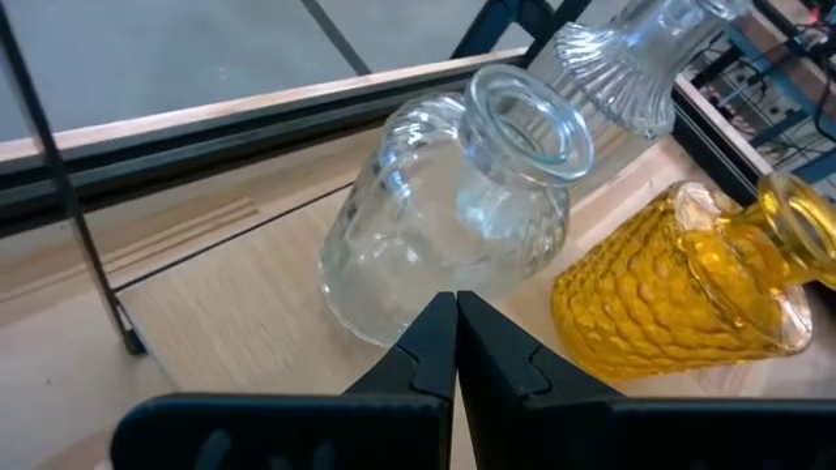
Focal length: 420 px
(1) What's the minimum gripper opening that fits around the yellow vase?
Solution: 9 centimetres
